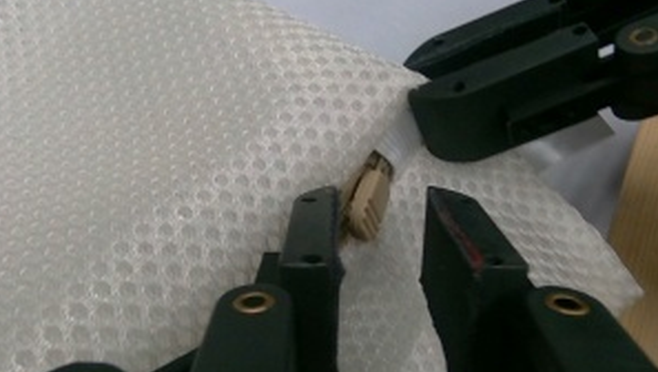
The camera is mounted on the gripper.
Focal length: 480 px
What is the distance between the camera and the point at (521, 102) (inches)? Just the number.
4.6
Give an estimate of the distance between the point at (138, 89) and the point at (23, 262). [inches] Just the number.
2.2
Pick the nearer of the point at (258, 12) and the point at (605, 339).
point at (605, 339)
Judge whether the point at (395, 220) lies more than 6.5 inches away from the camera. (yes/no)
no
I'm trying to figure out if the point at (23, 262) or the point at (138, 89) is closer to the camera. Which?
point at (23, 262)
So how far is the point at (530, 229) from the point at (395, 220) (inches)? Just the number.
1.7
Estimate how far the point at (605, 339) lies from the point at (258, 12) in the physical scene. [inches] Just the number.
4.8
